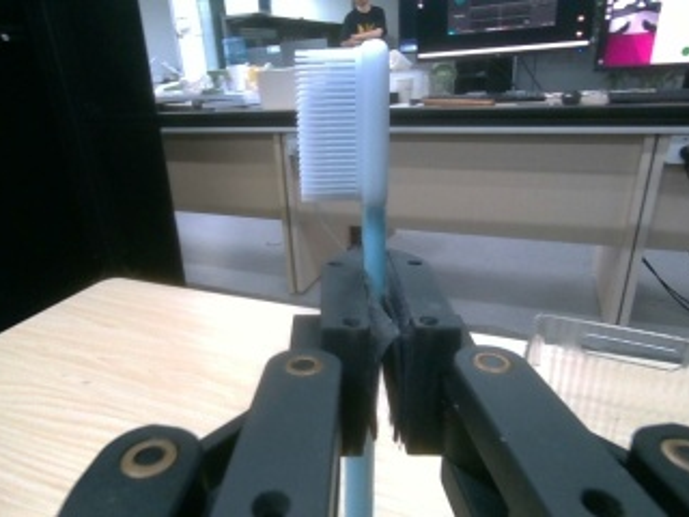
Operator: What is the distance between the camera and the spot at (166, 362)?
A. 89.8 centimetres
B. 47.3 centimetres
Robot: B.
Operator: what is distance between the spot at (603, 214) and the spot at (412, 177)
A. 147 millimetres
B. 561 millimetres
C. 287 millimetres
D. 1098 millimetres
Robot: B.
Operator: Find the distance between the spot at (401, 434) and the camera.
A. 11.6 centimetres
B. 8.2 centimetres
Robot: B.
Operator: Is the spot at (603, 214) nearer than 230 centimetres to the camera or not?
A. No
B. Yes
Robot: B.
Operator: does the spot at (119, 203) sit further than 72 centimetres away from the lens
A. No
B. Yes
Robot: B.
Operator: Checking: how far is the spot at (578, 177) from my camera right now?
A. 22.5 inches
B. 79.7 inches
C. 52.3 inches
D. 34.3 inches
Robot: C.
